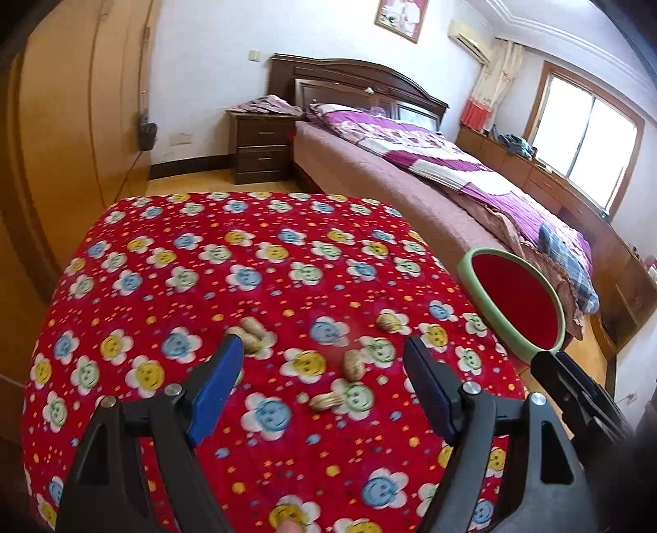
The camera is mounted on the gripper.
the dark nightstand near column 263, row 148 range from camera	155.7 cm
the bed near column 431, row 164 depth (from camera)	104.3 cm
farthest of point column 345, row 156 and the red flowered tablecloth near column 255, row 263	point column 345, row 156
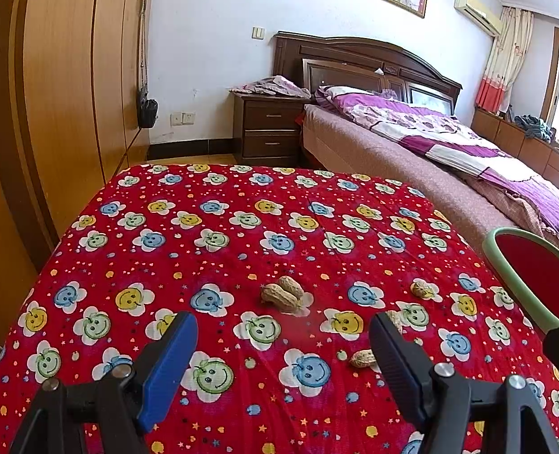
the table near column 244, row 233 range from camera	31.7 cm
point column 265, row 314 depth (from camera)	22.5 cm
farthest of point column 188, row 154 and point column 180, row 334	point column 188, row 154
